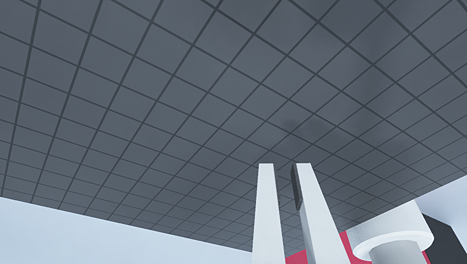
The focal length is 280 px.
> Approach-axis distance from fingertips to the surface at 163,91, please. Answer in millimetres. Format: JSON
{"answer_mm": 55}
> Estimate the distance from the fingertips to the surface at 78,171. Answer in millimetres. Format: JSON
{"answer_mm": 177}
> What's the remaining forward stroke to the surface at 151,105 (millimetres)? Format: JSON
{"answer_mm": 55}
